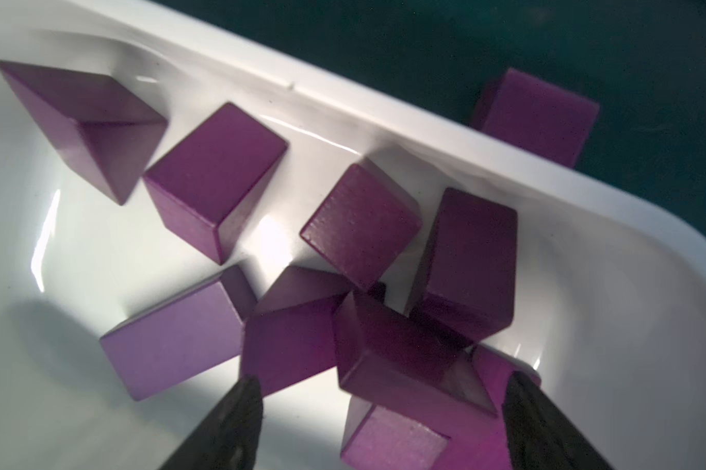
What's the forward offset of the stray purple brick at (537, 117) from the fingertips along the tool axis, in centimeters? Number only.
4.2

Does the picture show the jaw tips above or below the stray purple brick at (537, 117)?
below

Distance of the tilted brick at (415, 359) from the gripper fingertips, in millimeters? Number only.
17

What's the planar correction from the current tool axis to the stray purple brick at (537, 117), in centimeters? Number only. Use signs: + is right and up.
+4.8, +6.3

